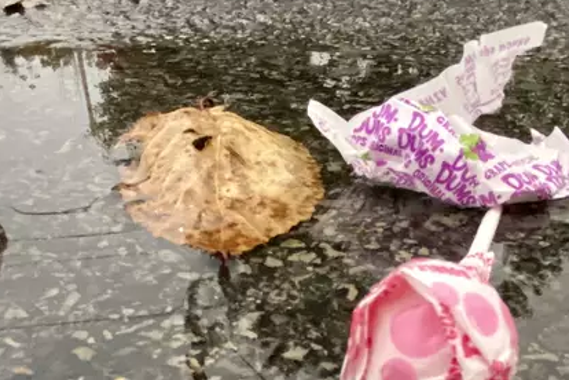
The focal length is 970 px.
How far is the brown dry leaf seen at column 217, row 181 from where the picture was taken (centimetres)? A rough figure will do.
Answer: It's roughly 18 cm from the lens.
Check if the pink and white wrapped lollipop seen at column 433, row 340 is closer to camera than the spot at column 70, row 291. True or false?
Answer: true
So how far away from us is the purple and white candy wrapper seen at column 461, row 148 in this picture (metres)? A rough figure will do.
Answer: Its depth is about 0.17 m.
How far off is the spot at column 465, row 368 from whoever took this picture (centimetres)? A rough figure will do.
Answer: The spot at column 465, row 368 sits about 12 cm away.
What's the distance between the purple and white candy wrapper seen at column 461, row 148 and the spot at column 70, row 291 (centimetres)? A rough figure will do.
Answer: They're about 7 cm apart.
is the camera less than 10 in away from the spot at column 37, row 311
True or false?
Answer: true
